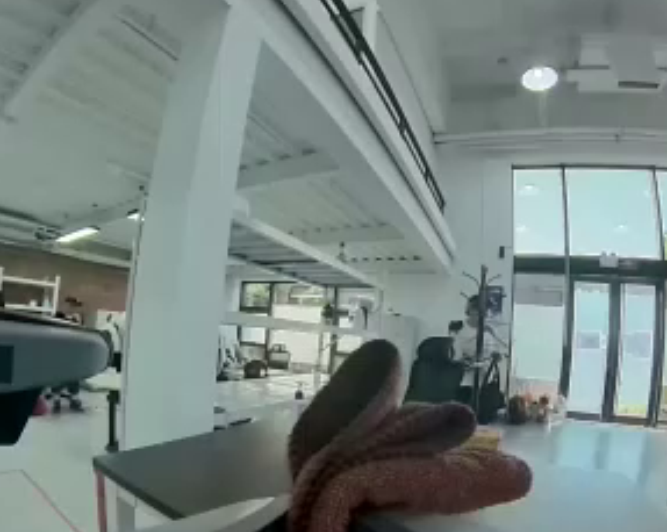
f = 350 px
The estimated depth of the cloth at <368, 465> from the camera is 0.09 metres.
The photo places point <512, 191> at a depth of 5.33 metres.
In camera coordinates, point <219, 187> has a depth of 1.21 metres.
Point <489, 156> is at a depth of 5.58 metres.
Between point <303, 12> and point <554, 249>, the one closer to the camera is point <303, 12>.
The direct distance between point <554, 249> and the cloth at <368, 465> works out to 5.97 metres.
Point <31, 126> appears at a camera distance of 2.45 metres.
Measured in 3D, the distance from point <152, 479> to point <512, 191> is 5.99 metres.
